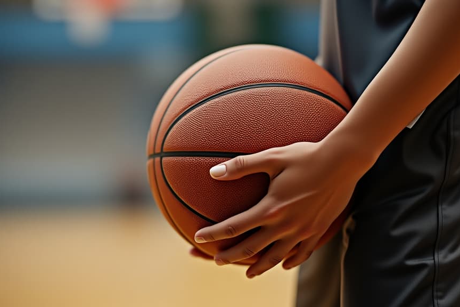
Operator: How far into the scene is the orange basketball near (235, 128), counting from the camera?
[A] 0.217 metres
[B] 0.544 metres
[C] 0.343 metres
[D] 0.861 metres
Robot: D
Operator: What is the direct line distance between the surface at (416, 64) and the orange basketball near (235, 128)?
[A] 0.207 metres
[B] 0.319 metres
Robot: A
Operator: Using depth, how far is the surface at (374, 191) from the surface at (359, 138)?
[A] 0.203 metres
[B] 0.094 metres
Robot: B
